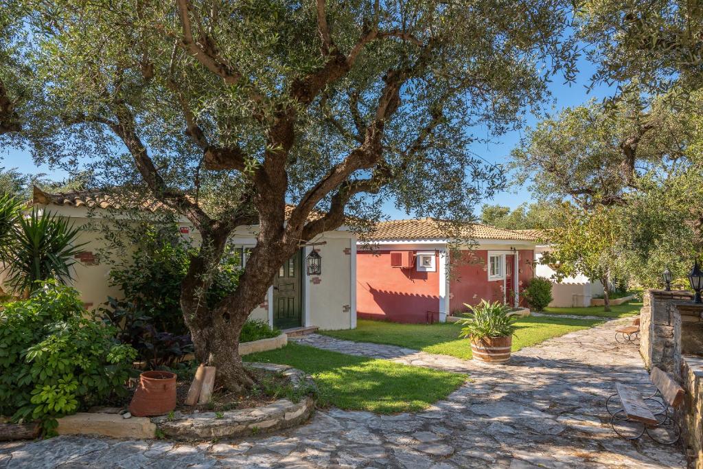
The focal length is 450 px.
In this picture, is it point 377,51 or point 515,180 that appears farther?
point 515,180

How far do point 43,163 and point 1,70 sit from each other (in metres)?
1.55

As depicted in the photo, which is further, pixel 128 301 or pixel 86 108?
pixel 128 301

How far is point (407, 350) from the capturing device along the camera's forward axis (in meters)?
10.5

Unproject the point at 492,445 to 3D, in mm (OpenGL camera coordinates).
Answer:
(1602, -2394, -5082)

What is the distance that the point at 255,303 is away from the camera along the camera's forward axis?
6160 millimetres

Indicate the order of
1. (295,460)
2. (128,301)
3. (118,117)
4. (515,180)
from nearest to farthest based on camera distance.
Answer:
(295,460) → (118,117) → (128,301) → (515,180)

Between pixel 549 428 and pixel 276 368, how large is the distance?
13.6 ft

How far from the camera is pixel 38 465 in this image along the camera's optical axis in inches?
171

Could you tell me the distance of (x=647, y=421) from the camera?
16.6 ft

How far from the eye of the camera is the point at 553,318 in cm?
1678

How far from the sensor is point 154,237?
691cm

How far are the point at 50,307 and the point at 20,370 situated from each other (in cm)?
78

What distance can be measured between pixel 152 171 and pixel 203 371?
278cm

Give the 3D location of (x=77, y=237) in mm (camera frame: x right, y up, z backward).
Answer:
(-4949, -50, -8094)

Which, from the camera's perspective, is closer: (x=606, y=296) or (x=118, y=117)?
(x=118, y=117)

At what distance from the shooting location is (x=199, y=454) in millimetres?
4672

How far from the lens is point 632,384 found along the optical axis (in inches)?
302

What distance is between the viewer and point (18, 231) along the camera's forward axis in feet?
23.0

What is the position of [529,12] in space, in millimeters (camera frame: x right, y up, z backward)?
(2210, 2760, -5551)

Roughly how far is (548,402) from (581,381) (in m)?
1.65

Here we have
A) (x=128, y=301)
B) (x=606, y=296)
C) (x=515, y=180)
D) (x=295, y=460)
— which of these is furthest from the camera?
(x=606, y=296)

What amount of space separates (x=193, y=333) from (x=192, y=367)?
1.03 metres
